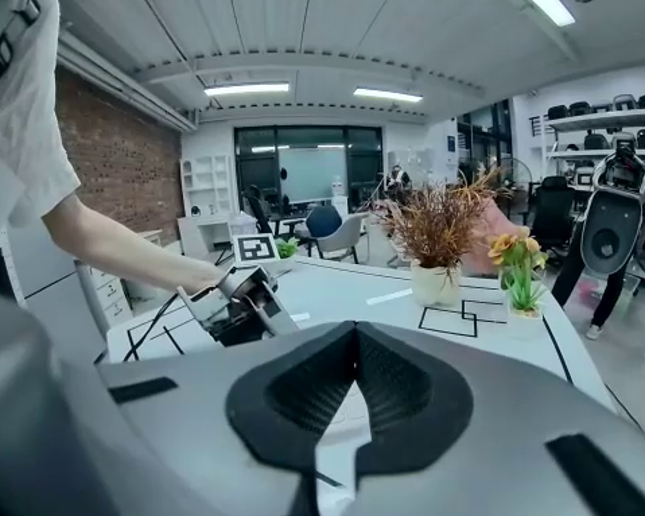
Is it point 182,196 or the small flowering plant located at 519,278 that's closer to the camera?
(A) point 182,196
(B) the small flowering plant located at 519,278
B

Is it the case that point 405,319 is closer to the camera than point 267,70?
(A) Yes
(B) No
A

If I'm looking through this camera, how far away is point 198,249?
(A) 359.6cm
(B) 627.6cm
A

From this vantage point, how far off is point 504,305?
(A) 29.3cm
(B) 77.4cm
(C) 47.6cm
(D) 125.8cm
A

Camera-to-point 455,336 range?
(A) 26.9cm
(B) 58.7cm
A

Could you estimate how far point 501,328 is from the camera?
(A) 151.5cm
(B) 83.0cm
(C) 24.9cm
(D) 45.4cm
C

